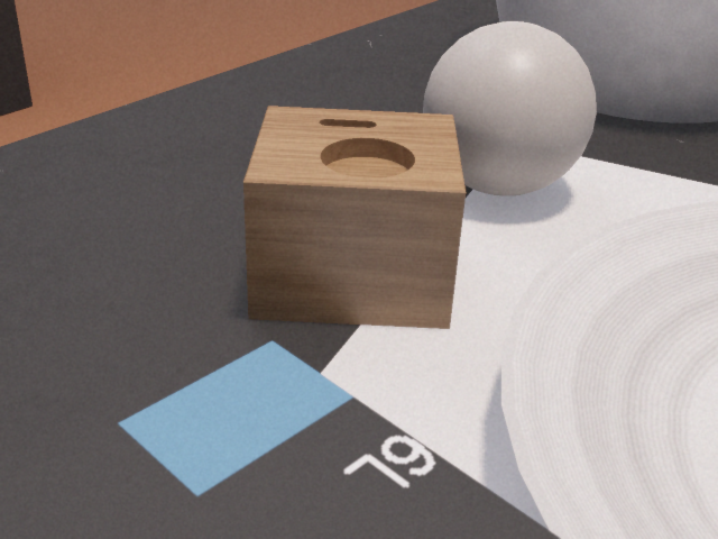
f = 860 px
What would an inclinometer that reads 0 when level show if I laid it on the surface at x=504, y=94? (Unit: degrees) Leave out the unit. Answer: 63
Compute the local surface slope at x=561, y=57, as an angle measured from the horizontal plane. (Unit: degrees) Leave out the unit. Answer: 36
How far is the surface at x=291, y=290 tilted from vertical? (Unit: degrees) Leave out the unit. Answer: 0
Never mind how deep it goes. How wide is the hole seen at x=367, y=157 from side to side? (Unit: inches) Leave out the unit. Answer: 1.1
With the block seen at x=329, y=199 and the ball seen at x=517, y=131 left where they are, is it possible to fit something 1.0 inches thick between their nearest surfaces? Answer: No.
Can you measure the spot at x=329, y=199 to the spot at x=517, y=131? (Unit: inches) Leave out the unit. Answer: 3.7
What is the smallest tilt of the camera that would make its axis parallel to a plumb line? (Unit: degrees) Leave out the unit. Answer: 58
